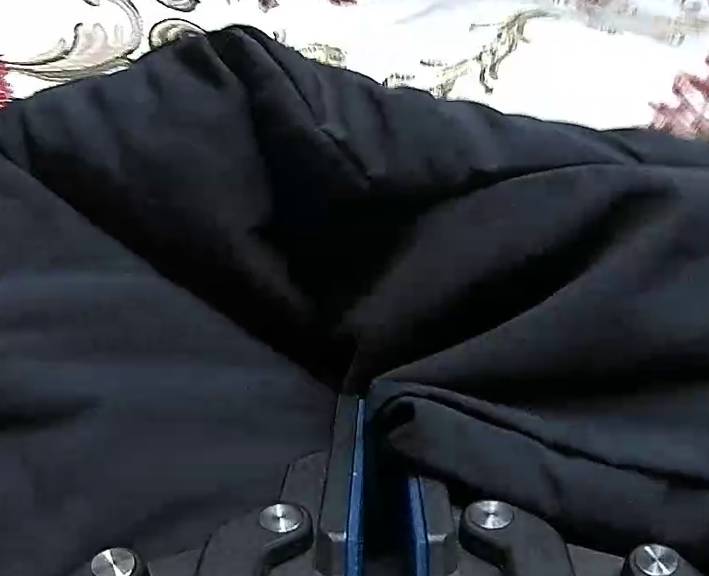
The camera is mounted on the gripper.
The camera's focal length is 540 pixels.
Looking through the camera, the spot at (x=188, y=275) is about 12.6 cm away.
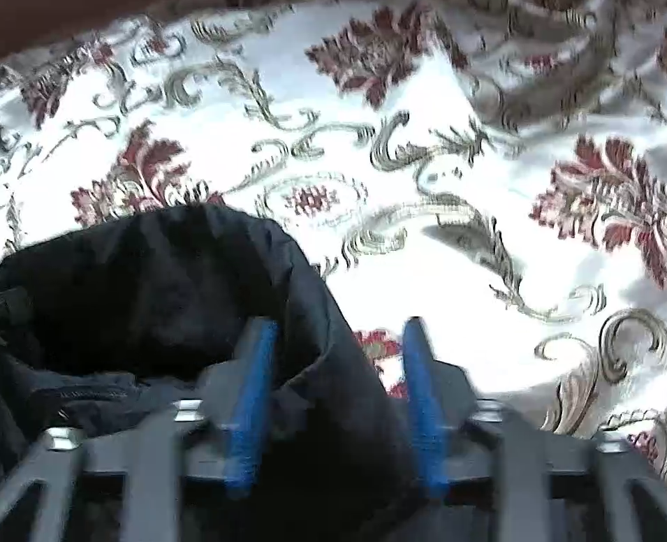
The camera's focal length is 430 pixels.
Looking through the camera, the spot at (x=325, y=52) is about 40.1 cm away.
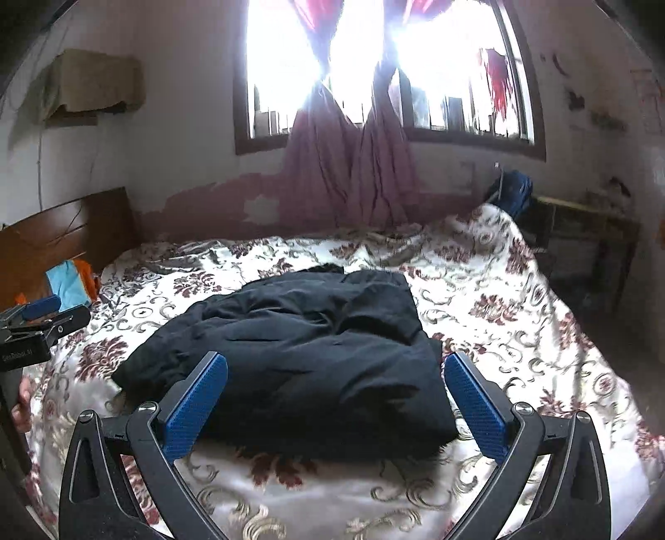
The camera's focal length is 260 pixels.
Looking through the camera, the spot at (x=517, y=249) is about 73.1 cm away.
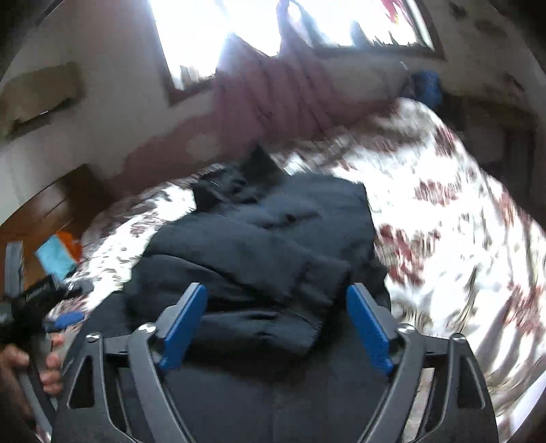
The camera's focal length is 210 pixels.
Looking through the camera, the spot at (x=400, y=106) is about 71.8 cm away.
